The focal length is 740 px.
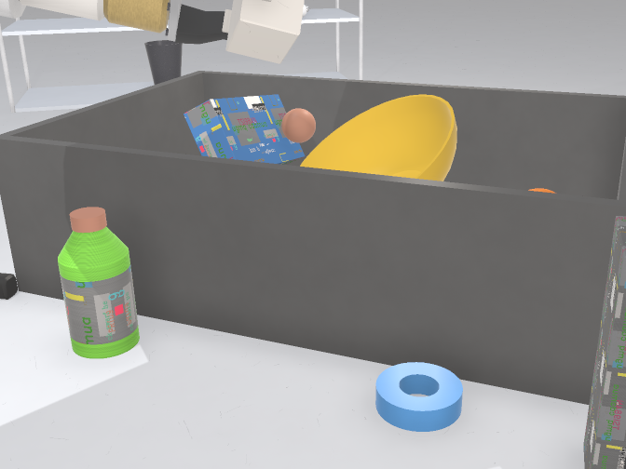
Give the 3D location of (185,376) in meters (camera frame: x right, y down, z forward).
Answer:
(-0.110, 0.123, 0.646)

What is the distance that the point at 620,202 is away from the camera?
0.535m

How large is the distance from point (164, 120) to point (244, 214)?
1.278 ft

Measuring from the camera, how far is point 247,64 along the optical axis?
2155 millimetres

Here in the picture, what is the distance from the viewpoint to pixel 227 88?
3.480ft

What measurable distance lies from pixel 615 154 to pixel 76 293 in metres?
0.631

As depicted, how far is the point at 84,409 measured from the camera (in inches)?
23.77

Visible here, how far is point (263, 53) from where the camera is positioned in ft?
1.586

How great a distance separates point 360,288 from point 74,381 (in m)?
0.258

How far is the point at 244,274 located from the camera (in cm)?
68.1

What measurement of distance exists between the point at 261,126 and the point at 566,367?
0.465 metres

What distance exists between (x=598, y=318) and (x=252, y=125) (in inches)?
18.31

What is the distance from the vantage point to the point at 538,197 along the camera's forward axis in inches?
21.59

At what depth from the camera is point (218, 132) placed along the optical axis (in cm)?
81.4

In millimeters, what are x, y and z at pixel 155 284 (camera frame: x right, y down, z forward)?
(-154, 49, 728)

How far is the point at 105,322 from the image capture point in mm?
664

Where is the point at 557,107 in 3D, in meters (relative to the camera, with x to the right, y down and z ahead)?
(0.295, -0.153, 0.892)

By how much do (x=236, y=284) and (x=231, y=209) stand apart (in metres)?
0.074
